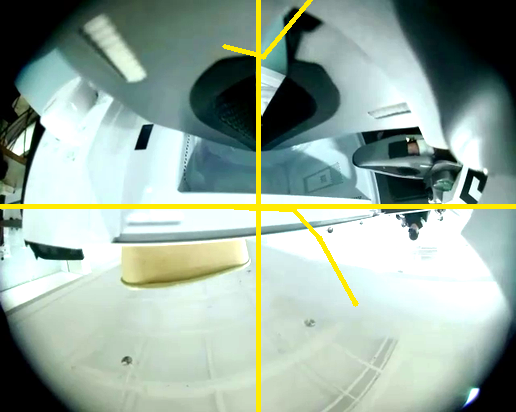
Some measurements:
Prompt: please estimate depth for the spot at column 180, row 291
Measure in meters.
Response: 3.19 m

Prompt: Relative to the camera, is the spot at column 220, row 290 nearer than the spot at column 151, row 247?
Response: no

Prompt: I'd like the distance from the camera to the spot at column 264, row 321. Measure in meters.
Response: 2.31 m

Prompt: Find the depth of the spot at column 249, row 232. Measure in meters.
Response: 0.09 m

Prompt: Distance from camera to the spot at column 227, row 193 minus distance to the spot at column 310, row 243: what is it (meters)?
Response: -6.05 m

